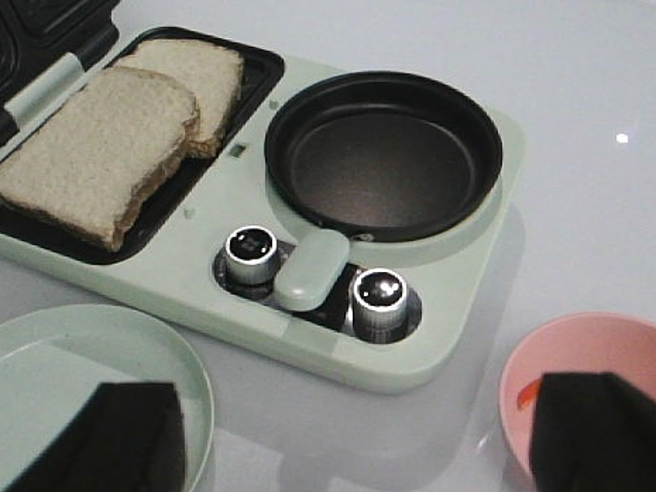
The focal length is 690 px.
sensor-to-point <587, 222> distance: 0.537 m
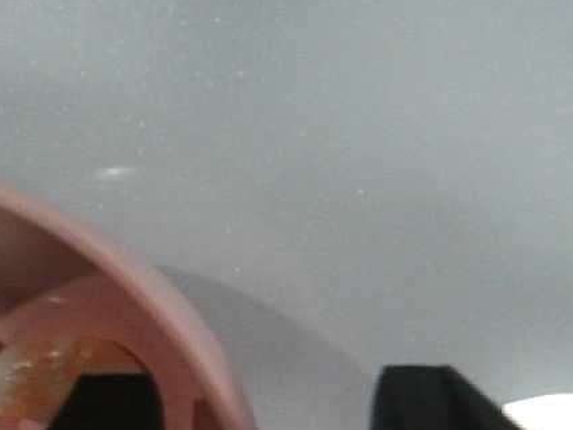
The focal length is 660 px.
sensor-to-point <430, 173> distance: 0.149 m
